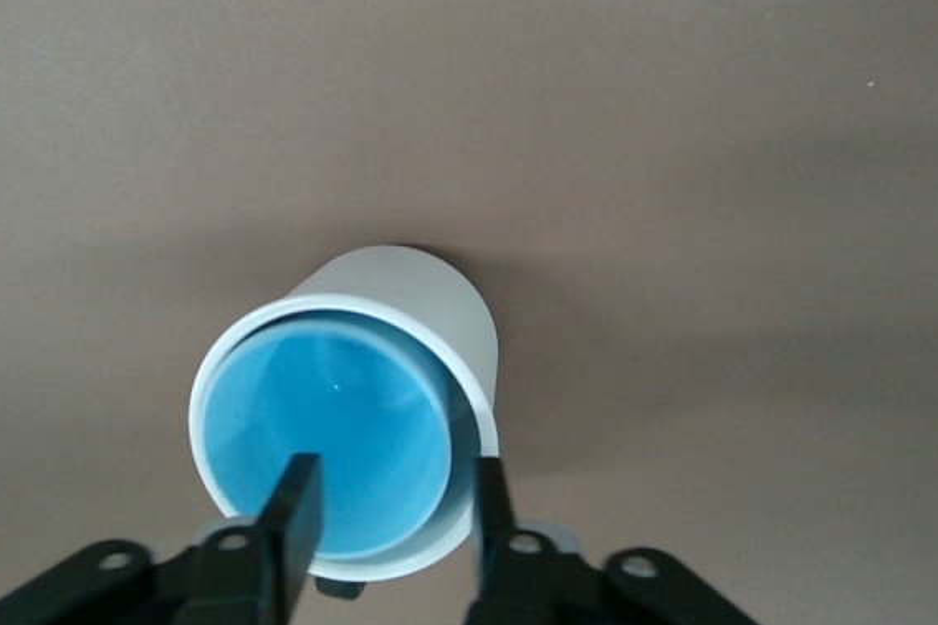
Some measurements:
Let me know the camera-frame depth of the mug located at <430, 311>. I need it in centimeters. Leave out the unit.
18
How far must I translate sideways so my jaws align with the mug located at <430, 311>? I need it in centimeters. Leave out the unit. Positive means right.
+1
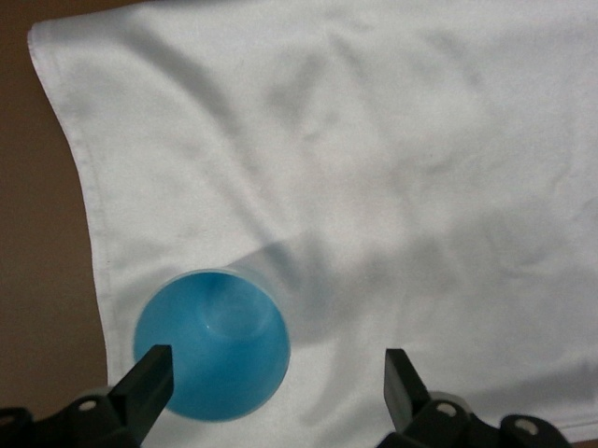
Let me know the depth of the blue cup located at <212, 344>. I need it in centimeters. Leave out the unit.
25
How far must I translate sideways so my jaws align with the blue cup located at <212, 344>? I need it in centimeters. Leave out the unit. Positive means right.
-5
